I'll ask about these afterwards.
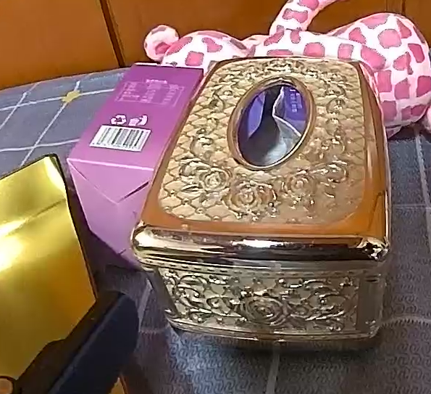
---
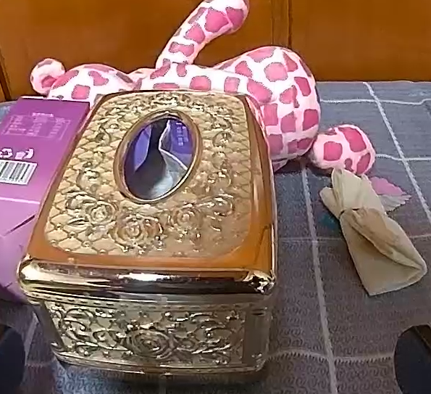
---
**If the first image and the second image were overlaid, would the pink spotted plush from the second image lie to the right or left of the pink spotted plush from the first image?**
left

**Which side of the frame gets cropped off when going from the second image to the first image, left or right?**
right

